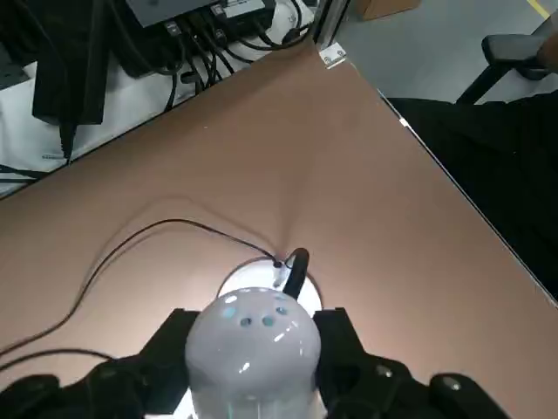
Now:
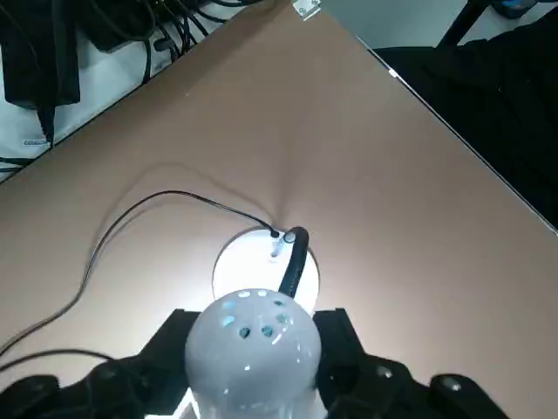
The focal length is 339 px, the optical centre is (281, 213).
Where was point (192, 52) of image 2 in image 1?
[214, 88]
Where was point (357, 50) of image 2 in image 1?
[375, 102]
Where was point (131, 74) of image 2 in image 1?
[154, 101]
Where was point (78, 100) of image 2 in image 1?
[100, 122]
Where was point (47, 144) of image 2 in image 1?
[64, 160]
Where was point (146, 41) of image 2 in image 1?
[172, 73]
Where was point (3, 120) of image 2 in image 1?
[26, 133]
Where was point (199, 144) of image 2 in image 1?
[210, 177]
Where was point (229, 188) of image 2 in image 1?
[235, 224]
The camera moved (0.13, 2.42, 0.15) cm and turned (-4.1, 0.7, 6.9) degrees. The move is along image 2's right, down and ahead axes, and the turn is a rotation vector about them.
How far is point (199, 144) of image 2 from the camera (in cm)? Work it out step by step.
Match in image 1: (210, 177)
Lens distortion: small
Without the rotation = (210, 177) rotated by (4.1, -0.7, -6.9) degrees = (200, 161)
Parallax in y = 161 − 144 = 17 px
Pixels from centre = 161 − 213 = -52 px
Depth = (focal length × move down − pixels from centre × move ahead) ÷ parallax = (339 × 2.42 − (-52) × 0.15) ÷ 17 = (820.38 − (-7.8)) ÷ 17 = 828.18 ÷ 17 = 48.7 cm
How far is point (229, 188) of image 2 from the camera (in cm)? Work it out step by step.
Match in image 1: (235, 224)
Lens distortion: small
Without the rotation = (235, 224) rotated by (4.1, -0.7, -6.9) degrees = (231, 205)
Parallax in y = 205 − 188 = 17 px
Pixels from centre = 205 − 213 = -8 px
Depth = (focal length × move down − pixels from centre × move ahead) ÷ parallax = (339 × 2.42 − (-8) × 0.15) ÷ 17 = (820.38 − (-1.2)) ÷ 17 = 821.58 ÷ 17 = 48.3 cm
